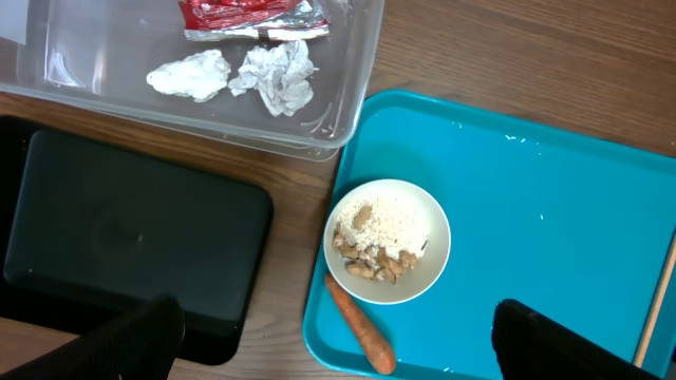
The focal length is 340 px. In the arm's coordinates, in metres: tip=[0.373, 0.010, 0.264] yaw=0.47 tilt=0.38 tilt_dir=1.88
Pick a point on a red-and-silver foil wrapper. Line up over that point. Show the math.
Red-and-silver foil wrapper: at (280, 20)
Spot straight below the gripper: (321, 202)
Gap right in the image ≈ -0.037 m
Gap up in the image ≈ 0.167 m
Image right, in the arm's axes = (cos(yaw), sin(yaw)) = (cos(0.47), sin(0.47)) = (0.892, 0.453)
Image up, in the arm's axes = (-sin(yaw), cos(yaw)) = (-0.453, 0.892)
Move = gap right · image right + gap up · image up = -0.037 · (0.892, 0.453) + 0.167 · (-0.453, 0.892) = (-0.109, 0.132) m
Target = tip + move = (0.373, 0.010) + (-0.109, 0.132) = (0.264, 0.142) m
Length of the move = √((-0.109)² + 0.132²) = 0.171 m
Lined up already (within 0.02 m)? 0.171 ≥ 0.02, so no
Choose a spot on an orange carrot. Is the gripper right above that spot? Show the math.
Orange carrot: at (376, 347)
Spot straight below the gripper: (321, 202)
Gap right in the image ≈ 0.056 m
Gap up in the image ≈ -0.147 m
Image right, in the arm's axes = (cos(yaw), sin(yaw)) = (cos(0.47), sin(0.47)) = (0.892, 0.453)
Image up, in the arm's axes = (-sin(yaw), cos(yaw)) = (-0.453, 0.892)
Move = gap right · image right + gap up · image up = 0.056 · (0.892, 0.453) + (-0.147) · (-0.453, 0.892) = (0.117, -0.106) m
Target = tip + move = (0.373, 0.010) + (0.117, -0.106) = (0.490, -0.096) m
Length of the move = √(0.117² + (-0.106)²) = 0.158 m
Lined up (within 0.02 m)? 0.158 ≥ 0.02, so no
